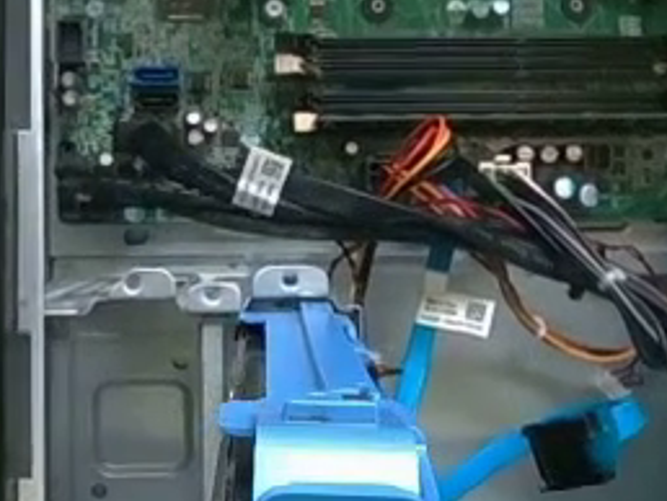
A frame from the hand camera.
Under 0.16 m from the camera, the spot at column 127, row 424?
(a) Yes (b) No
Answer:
b
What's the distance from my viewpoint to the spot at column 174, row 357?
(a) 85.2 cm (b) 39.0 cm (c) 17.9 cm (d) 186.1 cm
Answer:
b
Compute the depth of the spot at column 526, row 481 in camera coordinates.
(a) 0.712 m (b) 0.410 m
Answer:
b
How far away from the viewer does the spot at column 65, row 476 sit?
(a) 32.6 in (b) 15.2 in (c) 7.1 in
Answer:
b
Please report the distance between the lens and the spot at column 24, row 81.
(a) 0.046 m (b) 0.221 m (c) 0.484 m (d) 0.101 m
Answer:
b
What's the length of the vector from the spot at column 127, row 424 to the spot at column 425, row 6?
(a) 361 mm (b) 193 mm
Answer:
b
